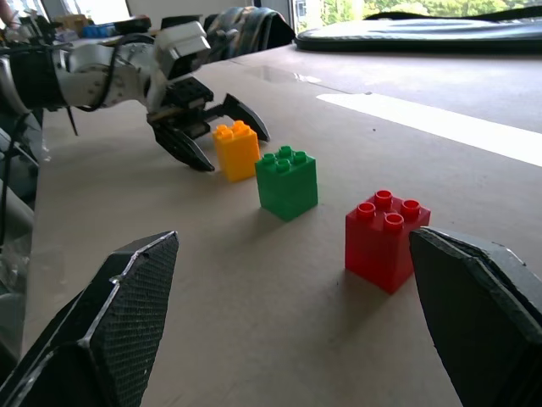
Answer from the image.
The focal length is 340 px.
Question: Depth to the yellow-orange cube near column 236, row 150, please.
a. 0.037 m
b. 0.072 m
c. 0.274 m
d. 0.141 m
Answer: c.

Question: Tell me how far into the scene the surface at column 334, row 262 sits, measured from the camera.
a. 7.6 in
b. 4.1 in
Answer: a.

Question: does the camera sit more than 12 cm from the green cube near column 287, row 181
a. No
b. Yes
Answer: b.

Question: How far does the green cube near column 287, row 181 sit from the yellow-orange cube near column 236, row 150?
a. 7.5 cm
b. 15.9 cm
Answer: a.

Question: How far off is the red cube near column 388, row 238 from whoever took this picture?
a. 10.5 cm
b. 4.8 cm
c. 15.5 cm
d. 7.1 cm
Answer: c.

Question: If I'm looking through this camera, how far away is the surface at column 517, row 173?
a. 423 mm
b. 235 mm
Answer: b.

